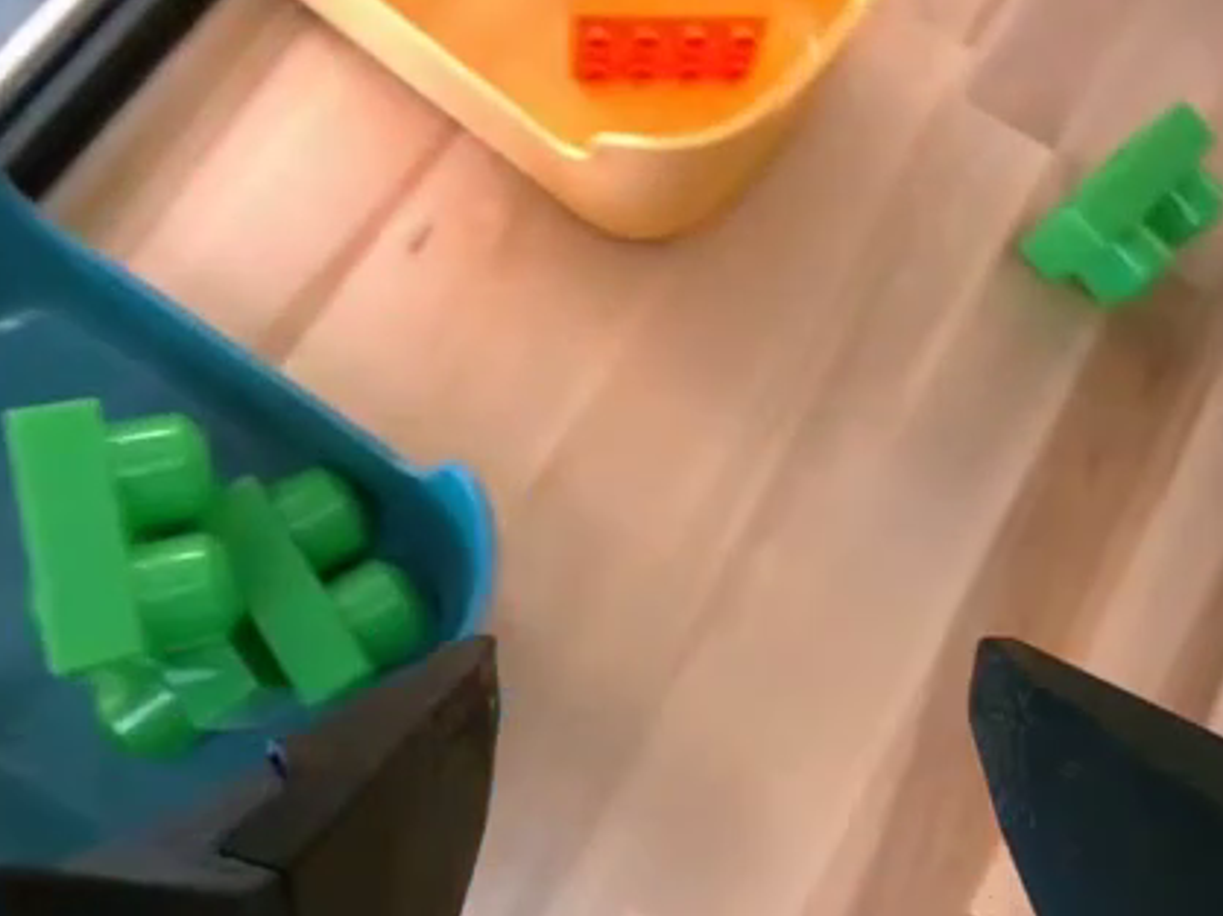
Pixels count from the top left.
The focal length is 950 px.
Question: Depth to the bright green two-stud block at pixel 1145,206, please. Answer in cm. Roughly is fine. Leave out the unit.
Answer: 30

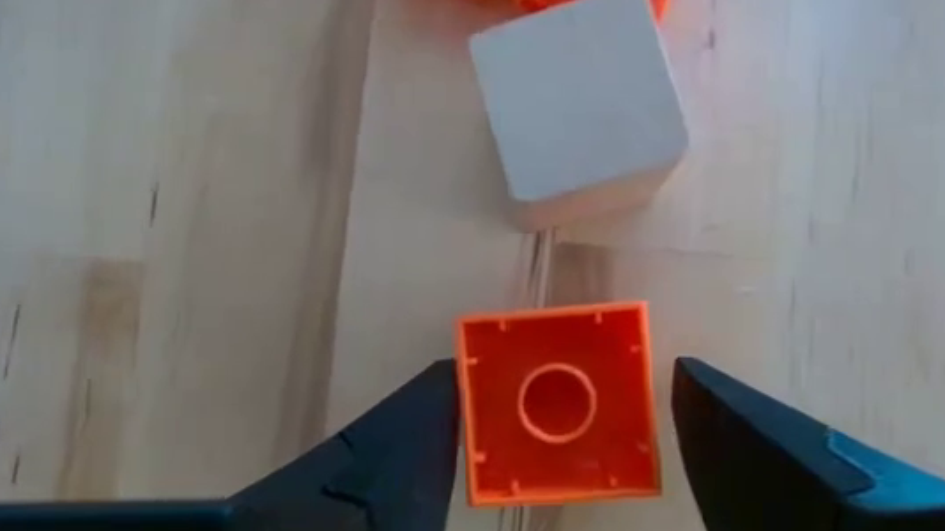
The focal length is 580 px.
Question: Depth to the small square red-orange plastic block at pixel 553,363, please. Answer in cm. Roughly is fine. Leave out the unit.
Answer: 10

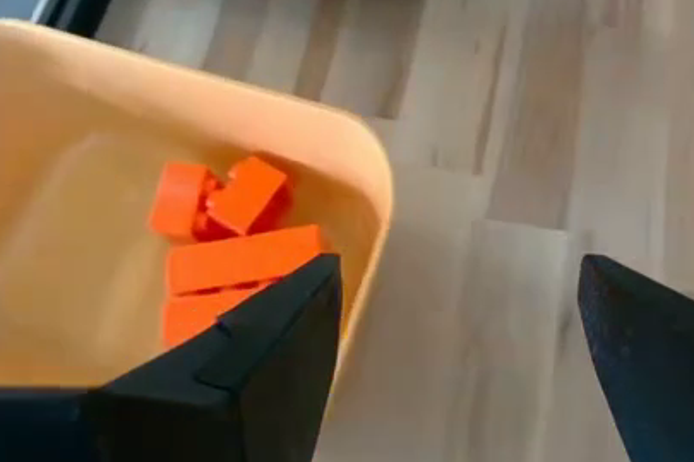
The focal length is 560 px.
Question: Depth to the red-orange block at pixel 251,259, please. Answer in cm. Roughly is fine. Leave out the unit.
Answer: 23

